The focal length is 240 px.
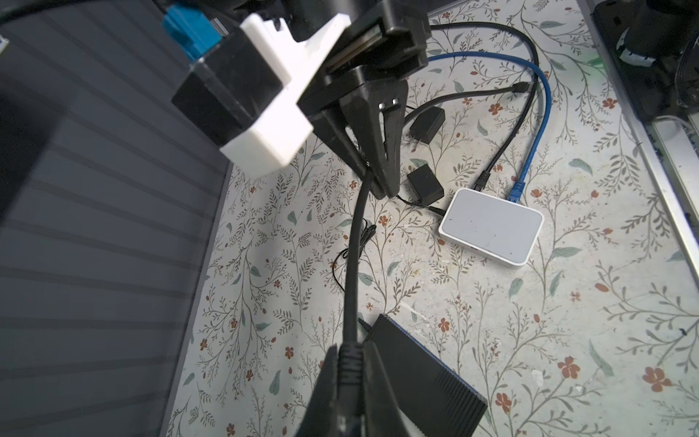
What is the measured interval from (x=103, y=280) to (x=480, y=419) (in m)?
0.569

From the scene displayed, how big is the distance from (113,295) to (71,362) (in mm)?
95

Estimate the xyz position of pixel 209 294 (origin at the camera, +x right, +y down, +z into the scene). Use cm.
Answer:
(-28.2, 14.3, 49.5)

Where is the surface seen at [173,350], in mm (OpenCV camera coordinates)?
(-354, 247, 492)

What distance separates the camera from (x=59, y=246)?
14.31 inches

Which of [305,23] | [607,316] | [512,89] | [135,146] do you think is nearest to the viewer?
[305,23]

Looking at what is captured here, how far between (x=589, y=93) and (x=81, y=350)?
2.678ft

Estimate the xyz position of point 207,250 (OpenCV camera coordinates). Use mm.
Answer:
(-321, 66, 554)

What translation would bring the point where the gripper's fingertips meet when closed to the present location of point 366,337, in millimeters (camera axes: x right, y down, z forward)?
(23, 93, 225)

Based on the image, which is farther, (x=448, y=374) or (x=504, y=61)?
(x=504, y=61)

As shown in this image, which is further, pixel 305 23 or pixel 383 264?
pixel 383 264

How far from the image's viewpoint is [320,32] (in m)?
0.125

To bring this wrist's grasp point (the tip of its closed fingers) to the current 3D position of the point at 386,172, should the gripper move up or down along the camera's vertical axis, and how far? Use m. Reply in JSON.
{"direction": "up", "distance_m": 0.083}

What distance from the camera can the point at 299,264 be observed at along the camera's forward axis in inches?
17.02

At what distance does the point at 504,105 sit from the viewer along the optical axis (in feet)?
1.242

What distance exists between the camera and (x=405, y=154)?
42.1cm

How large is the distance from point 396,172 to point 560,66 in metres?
0.371

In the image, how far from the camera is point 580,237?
0.285 m

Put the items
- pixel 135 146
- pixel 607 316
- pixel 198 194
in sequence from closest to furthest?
pixel 607 316 < pixel 135 146 < pixel 198 194

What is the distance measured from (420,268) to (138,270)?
50.1 centimetres

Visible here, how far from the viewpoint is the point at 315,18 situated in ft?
0.468

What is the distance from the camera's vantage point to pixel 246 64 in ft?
0.297

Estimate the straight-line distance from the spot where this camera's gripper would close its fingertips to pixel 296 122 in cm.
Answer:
9.3

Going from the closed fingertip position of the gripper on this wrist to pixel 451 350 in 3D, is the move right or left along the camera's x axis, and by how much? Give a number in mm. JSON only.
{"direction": "right", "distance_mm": 126}

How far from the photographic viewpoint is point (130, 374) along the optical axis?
0.426 metres

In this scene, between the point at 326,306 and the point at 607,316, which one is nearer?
the point at 607,316

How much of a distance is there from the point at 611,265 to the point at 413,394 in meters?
0.255
